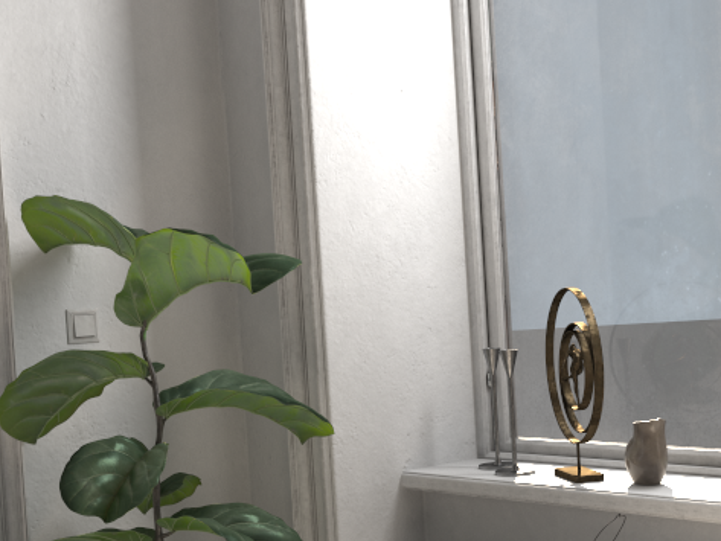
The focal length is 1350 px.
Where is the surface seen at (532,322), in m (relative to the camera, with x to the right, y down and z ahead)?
(0.43, 0.13, 3.33)

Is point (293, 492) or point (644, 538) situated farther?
point (293, 492)

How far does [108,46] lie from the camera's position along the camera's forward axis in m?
3.27

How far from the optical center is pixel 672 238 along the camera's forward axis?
2981 mm

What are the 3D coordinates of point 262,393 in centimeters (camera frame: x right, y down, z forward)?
(-20, 26, 282)

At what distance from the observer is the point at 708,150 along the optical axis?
2900 mm

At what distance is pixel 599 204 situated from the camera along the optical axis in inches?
124

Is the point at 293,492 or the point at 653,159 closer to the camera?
the point at 653,159

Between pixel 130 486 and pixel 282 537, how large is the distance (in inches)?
14.7

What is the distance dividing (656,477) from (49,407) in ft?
4.29

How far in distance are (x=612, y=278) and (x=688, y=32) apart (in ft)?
1.90

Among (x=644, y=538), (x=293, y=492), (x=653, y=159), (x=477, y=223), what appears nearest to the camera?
(x=644, y=538)

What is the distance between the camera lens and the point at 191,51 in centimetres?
341

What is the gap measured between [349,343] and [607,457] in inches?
26.1

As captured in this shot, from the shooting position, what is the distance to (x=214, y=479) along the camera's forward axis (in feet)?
11.1

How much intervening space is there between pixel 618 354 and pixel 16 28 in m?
1.56

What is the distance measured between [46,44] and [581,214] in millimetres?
1298

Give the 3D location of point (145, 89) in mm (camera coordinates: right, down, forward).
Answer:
(-517, -435, 3325)

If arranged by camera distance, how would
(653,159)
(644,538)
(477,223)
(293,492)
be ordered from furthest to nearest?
1. (477,223)
2. (293,492)
3. (653,159)
4. (644,538)

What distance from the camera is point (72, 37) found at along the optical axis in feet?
10.5

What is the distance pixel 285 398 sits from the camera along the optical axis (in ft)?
9.35

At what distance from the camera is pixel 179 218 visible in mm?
3361

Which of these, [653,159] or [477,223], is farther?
[477,223]
